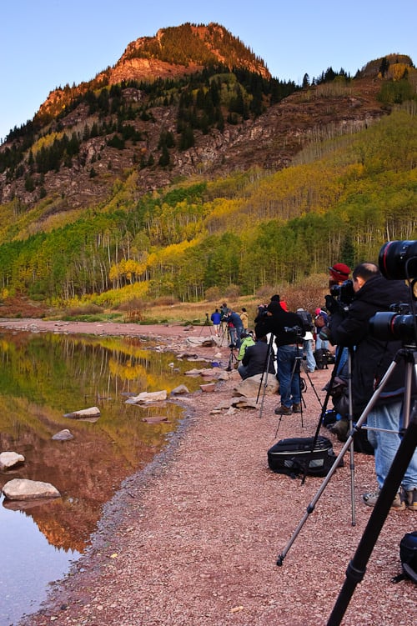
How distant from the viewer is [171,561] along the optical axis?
4426mm

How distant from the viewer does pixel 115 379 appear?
17.6 m

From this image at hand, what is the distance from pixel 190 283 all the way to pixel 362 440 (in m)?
58.6

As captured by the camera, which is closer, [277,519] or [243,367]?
[277,519]

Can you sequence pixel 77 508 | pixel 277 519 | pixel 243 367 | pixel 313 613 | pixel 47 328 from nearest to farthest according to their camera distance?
pixel 313 613 → pixel 277 519 → pixel 77 508 → pixel 243 367 → pixel 47 328

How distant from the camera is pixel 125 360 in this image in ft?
76.0

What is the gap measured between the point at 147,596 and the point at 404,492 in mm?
2512

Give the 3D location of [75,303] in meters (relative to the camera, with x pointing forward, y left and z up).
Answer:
(73.31, 19.06, 1.31)

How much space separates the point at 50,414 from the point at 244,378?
482cm

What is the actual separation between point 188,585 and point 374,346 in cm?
267

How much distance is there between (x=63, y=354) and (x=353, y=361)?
23.1m

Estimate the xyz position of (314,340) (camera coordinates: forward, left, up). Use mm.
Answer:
(15812, -3287, -851)

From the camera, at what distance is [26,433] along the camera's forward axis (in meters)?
10.3

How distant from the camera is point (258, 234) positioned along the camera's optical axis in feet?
220

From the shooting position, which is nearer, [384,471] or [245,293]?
[384,471]

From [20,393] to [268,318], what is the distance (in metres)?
9.17

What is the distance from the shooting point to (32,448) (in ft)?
29.8

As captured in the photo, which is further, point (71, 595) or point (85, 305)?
point (85, 305)

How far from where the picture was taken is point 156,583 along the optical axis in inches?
160

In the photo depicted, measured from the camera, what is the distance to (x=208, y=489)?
20.5ft

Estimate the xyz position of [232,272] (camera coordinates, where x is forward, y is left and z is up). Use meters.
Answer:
(61.97, -2.88, 4.95)

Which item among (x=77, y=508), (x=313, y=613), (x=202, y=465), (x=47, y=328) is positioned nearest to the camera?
(x=313, y=613)

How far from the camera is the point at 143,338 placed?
3475cm
